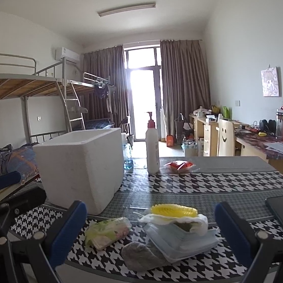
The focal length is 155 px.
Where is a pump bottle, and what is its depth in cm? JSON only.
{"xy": [152, 147], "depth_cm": 47.4}
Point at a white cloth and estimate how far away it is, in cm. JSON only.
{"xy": [175, 219], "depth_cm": 17.7}
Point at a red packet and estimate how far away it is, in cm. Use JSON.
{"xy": [179, 165], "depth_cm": 49.7}
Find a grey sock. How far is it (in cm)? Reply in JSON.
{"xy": [142, 256], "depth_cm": 17.7}
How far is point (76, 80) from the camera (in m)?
3.478
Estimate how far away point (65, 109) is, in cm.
173.6
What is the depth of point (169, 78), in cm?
345.6
